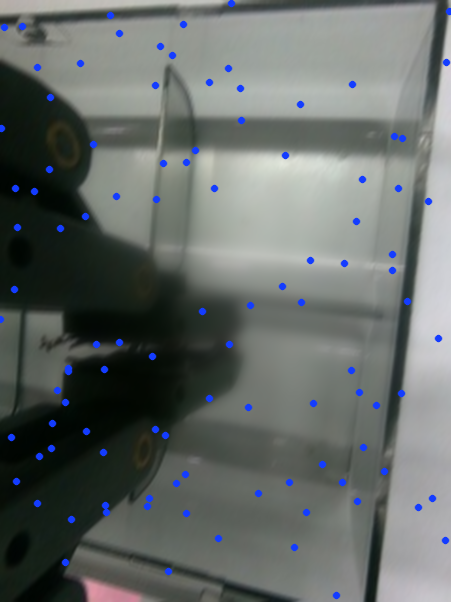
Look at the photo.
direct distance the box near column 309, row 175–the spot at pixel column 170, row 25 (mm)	55
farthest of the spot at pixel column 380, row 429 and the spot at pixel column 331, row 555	spot at pixel column 331, row 555
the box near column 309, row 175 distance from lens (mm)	122
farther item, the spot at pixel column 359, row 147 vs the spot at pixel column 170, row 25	spot at pixel column 359, row 147
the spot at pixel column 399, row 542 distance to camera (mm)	120
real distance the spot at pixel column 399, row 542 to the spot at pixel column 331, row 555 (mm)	21
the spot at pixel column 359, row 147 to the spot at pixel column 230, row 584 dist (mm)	116
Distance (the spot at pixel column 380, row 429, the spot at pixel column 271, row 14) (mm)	86
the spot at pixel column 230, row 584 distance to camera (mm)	86
